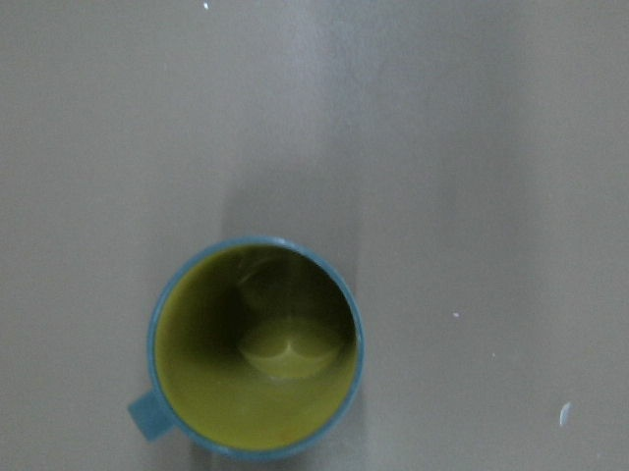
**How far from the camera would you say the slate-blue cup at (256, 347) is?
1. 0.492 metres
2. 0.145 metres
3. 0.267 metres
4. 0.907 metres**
3

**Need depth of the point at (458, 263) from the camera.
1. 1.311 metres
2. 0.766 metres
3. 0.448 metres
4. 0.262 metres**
4

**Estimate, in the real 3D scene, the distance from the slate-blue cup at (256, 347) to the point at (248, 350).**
0.005 metres

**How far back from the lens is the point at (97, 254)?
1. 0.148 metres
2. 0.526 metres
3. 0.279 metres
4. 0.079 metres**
3

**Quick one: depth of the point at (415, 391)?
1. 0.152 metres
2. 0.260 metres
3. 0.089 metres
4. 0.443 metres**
2

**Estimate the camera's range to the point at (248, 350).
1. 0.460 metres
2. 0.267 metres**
2

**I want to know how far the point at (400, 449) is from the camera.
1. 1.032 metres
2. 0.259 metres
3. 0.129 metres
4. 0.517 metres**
2

